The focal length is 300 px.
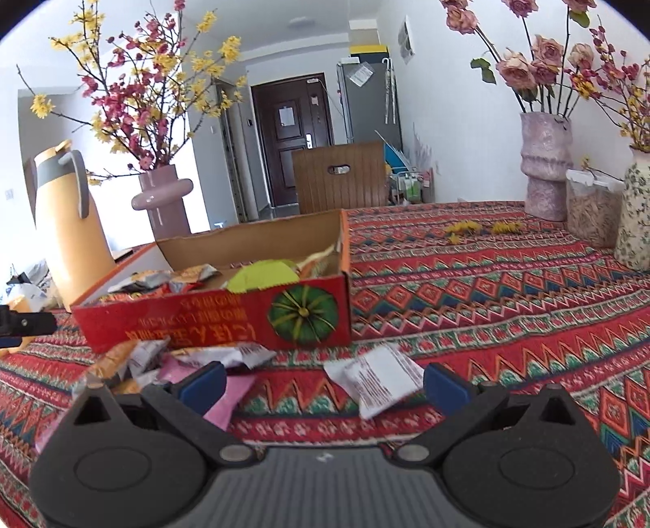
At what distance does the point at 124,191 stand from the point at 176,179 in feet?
8.967

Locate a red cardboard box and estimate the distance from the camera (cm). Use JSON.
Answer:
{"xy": [211, 321], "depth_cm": 25.7}

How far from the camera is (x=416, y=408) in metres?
0.192

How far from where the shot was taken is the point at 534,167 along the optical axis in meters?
0.495

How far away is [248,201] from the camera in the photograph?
12.602 ft

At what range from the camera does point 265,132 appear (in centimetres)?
427.7

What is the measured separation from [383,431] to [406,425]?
1.6 cm

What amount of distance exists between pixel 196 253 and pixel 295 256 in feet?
0.557

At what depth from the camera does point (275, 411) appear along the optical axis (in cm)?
20.9

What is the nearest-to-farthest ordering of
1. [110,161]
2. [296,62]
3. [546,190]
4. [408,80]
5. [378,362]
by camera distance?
[378,362] < [546,190] < [408,80] < [110,161] < [296,62]

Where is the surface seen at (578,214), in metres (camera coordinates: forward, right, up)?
(0.401, 0.470, 0.147)

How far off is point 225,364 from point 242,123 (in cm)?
429.5

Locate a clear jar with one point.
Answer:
(591, 211)

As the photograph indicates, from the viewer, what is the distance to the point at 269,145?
438.9 cm

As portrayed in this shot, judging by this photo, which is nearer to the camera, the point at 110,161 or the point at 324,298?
the point at 324,298

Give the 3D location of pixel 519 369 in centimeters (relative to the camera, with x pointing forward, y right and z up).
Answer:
(19.9, 15.4, -6.1)

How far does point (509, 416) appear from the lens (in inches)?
2.84

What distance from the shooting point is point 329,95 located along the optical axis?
12.626ft

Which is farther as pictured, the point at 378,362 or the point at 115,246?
the point at 115,246
